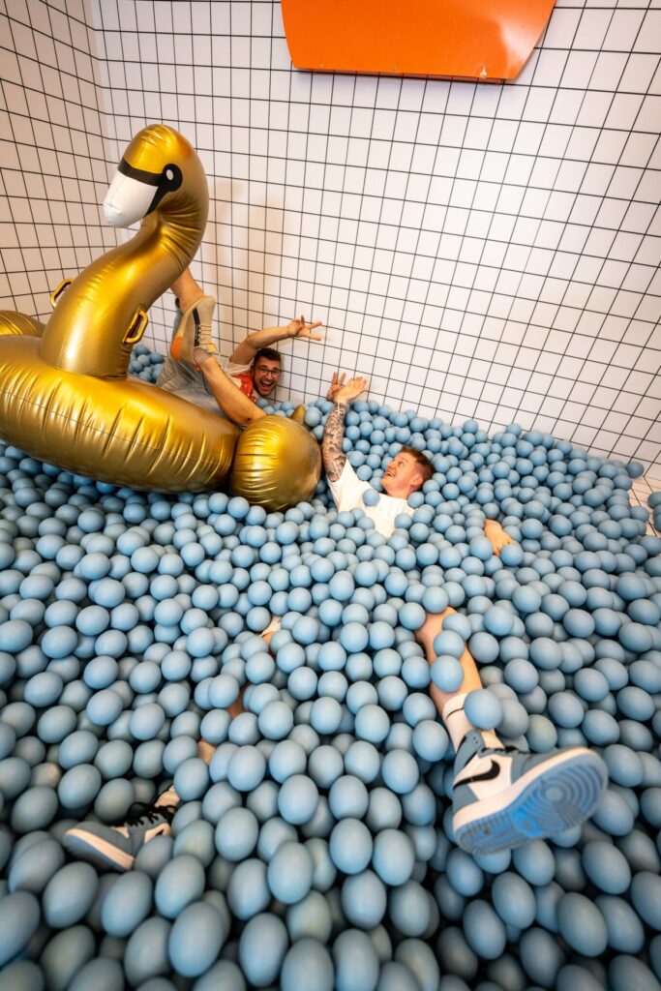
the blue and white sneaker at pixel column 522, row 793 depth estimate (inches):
35
